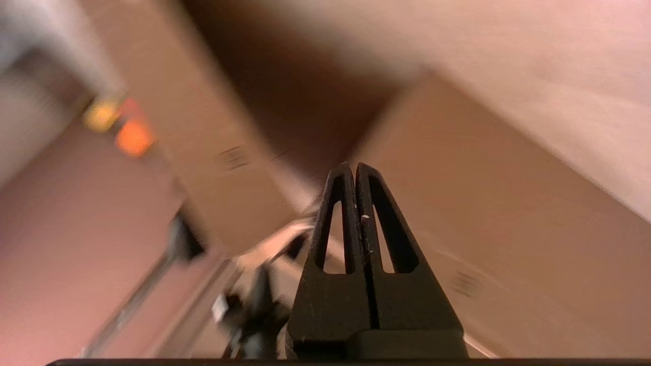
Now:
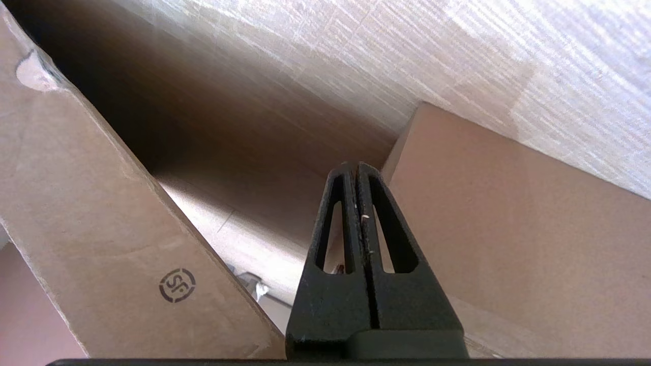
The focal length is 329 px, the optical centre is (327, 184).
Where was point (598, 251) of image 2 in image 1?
out of view
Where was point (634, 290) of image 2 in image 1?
out of view
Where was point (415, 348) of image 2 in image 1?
on the gripper
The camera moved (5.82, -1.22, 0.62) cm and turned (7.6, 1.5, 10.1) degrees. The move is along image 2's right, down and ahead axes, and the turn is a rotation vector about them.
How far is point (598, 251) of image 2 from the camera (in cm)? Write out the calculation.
Same point in image 1: out of view, so can't triangulate
Estimated depth ≈ 13.3 cm
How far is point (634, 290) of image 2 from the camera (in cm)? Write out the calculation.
Same point in image 1: out of view, so can't triangulate
Estimated depth ≈ 12.9 cm
